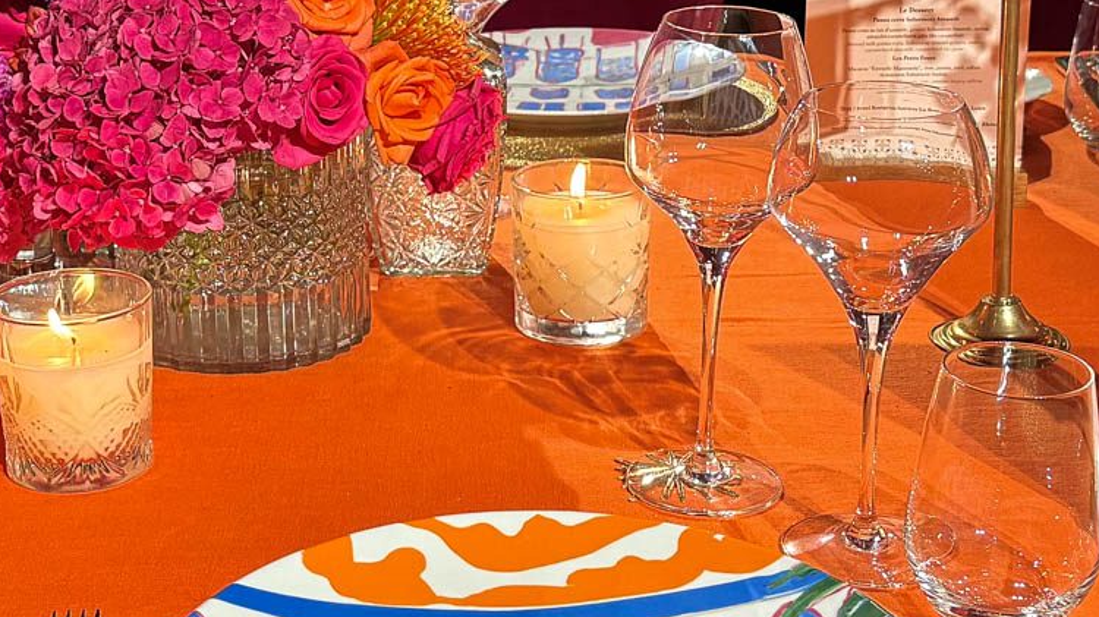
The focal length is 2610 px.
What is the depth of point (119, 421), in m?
1.171
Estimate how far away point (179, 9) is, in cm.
115.6
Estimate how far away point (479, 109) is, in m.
1.211
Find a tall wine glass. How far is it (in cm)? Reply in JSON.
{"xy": [711, 205], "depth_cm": 114.0}
